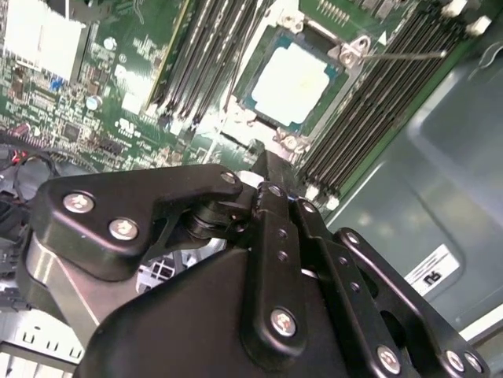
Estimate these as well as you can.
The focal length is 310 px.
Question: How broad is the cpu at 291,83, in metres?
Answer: 0.043 m or so.

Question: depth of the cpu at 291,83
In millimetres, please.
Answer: It's 214 mm away.

